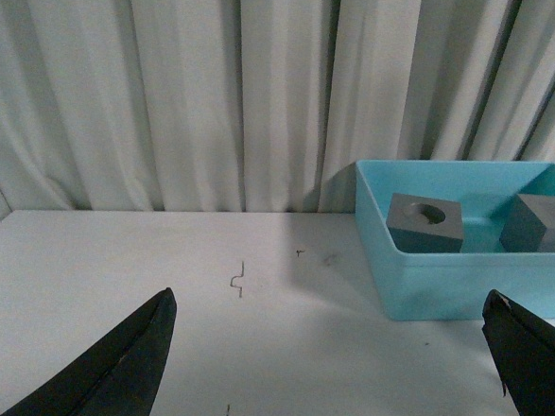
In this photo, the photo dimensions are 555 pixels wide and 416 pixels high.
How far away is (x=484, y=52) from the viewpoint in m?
0.485

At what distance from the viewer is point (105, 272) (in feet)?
1.660

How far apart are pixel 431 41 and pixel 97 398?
0.545 metres

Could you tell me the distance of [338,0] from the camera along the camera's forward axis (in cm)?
46.1

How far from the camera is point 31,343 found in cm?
40.8

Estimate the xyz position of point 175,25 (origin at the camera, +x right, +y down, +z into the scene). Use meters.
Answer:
(-0.125, -0.224, 0.466)

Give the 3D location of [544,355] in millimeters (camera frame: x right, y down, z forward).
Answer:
(56, 31, 77)

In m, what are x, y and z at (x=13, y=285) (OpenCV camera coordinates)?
(-0.338, 0.099, 0.487)

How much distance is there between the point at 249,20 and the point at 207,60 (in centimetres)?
7.6

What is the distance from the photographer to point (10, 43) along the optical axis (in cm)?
49.7

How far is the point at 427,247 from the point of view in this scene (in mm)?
437

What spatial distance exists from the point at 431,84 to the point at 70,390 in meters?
0.561

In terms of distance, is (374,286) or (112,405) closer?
(112,405)

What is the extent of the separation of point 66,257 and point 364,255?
0.419 m

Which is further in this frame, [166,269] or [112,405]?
[166,269]

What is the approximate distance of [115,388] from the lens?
0.236ft

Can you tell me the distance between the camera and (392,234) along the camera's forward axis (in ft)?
1.458

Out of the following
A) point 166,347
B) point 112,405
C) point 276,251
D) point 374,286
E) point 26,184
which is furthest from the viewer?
point 26,184

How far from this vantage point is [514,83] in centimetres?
50.4

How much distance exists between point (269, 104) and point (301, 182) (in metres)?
0.141

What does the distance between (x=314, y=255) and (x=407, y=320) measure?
0.157 meters

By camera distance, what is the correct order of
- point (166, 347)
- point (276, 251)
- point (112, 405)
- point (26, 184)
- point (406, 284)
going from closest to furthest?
point (112, 405)
point (166, 347)
point (406, 284)
point (276, 251)
point (26, 184)

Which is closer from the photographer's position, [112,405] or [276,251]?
[112,405]
